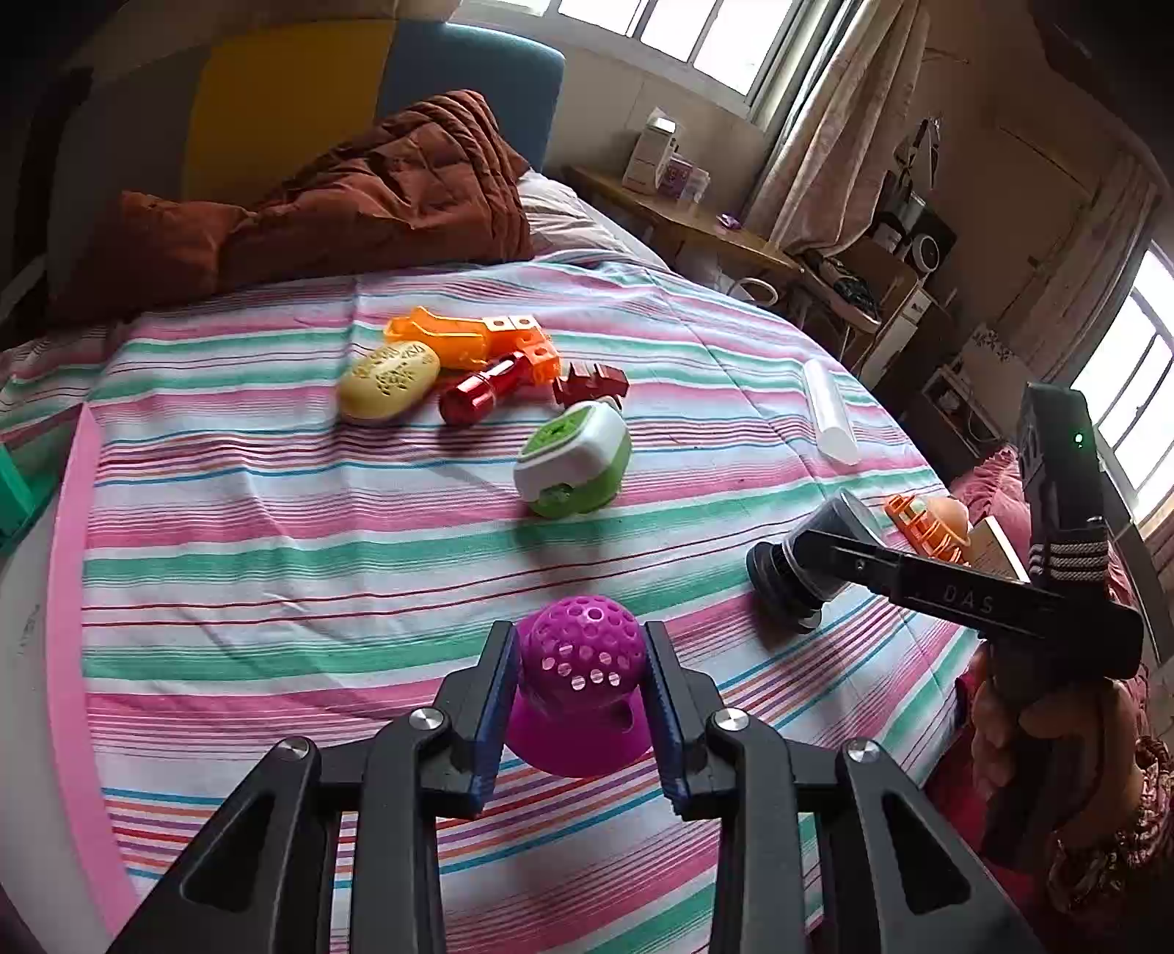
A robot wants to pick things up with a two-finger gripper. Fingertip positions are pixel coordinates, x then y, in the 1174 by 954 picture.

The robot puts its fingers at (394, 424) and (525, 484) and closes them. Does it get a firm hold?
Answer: No

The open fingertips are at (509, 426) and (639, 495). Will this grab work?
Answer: Yes

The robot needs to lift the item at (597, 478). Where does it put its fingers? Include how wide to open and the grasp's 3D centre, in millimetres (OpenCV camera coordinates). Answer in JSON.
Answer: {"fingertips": [[501, 443], [635, 499]], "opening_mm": 72, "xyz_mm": [-4, -21, 221]}

